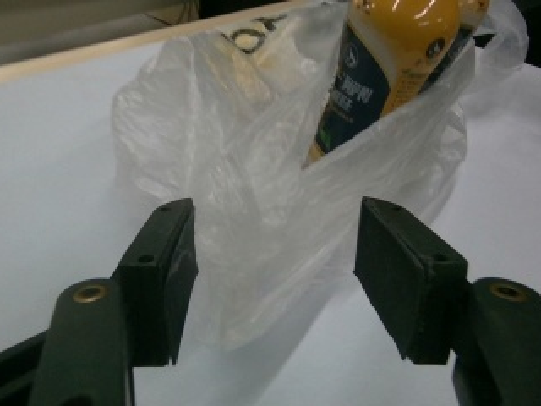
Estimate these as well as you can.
Query: Given 40 centimetres, is the spot at (61, 120) nearer the camera than that? Reply YES or NO.
Result: YES
Query: is the spot at (39, 256) further away than 49 centimetres from cam
Reply YES or NO.
Result: NO
Query: Please identify which of the spot at (322, 327) and the spot at (171, 225) is nearest the camera.
Result: spot at (171, 225)
Query: What's the spatial distance between the spot at (39, 256) and the spot at (61, 120) (cm)? Number only.
Result: 14
Query: please estimate depth for the spot at (171, 376)
Give it in cm. Number only.
Result: 17
Query: How far is the spot at (455, 288) from me, looking through this camera (cm)? Number only.
Result: 7
